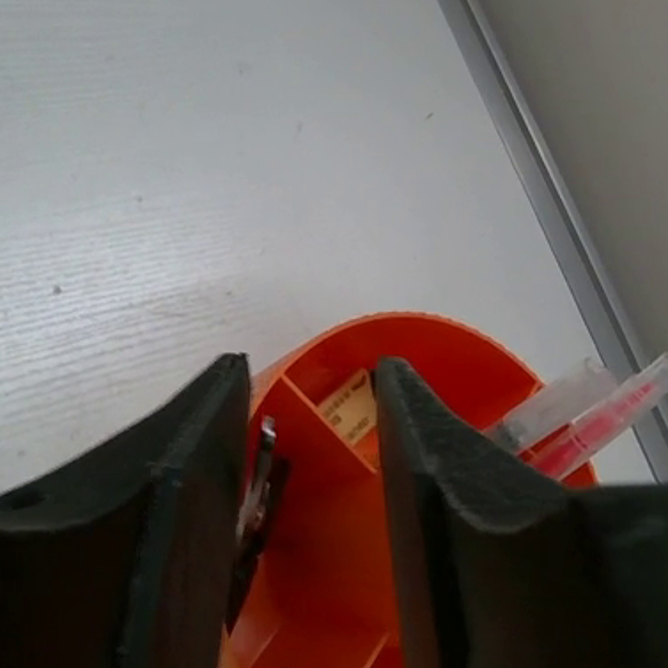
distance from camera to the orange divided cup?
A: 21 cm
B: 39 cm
A

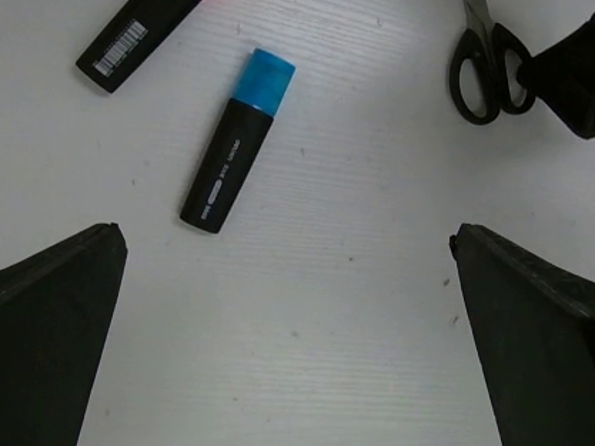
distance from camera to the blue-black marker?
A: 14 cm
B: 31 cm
B

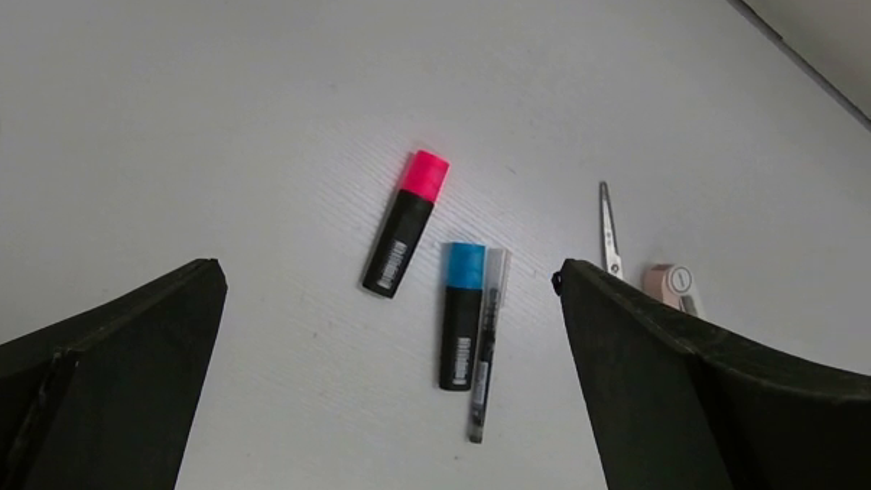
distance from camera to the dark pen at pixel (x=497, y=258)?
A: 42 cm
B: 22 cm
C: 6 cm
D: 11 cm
A

